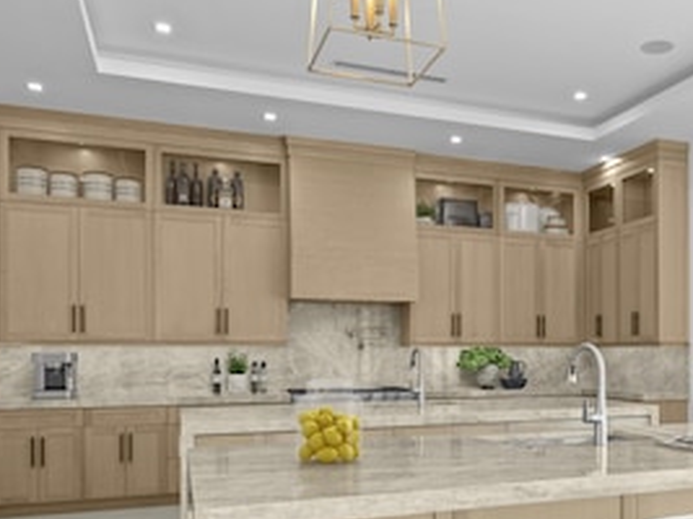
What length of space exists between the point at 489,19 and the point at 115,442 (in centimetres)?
399

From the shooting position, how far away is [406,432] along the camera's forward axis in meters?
4.58

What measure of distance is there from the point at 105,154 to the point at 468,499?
570 centimetres

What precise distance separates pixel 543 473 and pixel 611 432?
1162 millimetres

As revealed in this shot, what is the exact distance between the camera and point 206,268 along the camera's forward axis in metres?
6.74

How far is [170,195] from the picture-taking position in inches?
269

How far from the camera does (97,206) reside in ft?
21.7

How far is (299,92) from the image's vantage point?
5.91 meters

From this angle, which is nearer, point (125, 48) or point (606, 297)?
point (125, 48)

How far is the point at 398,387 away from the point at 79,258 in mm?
2683

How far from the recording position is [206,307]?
22.0 feet

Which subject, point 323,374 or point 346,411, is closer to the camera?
point 346,411

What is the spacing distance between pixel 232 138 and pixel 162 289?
1.34 metres

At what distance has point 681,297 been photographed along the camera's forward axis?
6277 millimetres

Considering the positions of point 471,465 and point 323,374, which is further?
point 323,374

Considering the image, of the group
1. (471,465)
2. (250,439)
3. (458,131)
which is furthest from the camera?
(458,131)

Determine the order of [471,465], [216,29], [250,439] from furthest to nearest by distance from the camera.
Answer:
[216,29]
[250,439]
[471,465]

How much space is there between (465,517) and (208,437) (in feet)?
6.99

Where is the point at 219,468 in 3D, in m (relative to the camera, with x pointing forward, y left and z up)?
(2.44, 0.37, -0.63)

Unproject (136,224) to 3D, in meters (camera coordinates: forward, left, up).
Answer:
(6.66, 1.56, 0.23)

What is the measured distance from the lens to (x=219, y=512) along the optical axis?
184 cm

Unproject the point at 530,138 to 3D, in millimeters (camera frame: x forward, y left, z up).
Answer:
(6600, -1545, 993)

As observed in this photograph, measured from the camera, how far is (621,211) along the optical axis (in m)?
7.10
